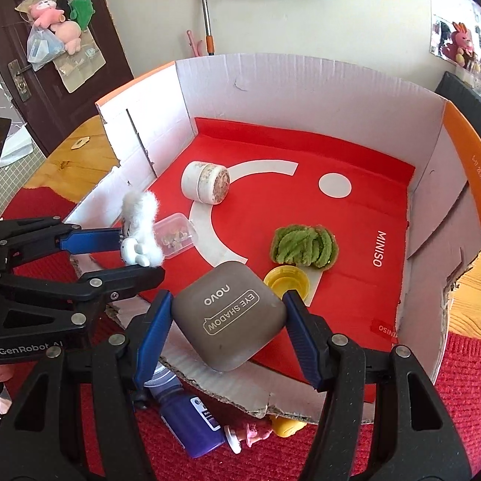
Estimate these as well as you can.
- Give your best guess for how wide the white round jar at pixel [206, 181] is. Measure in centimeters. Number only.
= 4.2
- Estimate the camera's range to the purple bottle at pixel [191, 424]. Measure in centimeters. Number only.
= 9.4
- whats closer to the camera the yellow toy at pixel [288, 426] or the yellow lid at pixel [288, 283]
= yellow toy
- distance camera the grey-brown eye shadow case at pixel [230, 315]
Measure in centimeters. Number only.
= 10.4
